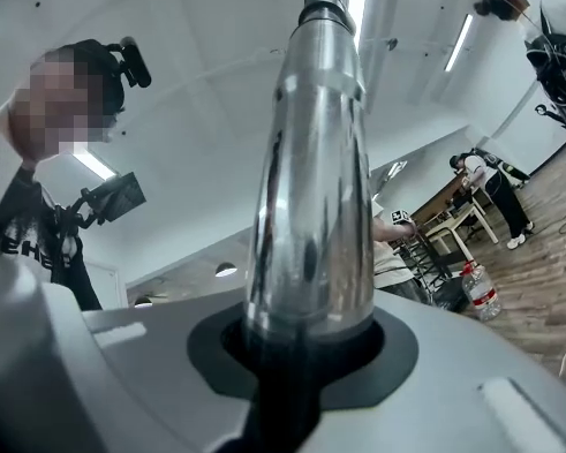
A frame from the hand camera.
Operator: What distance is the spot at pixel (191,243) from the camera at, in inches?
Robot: Roughly 100.9 in
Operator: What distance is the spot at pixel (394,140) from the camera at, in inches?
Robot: Roughly 104.9 in
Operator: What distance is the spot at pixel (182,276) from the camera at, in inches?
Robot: Roughly 178.5 in
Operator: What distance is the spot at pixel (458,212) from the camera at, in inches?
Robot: Roughly 74.9 in
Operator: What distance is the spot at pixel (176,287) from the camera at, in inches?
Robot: Roughly 181.0 in
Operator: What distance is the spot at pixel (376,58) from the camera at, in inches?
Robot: Roughly 69.9 in
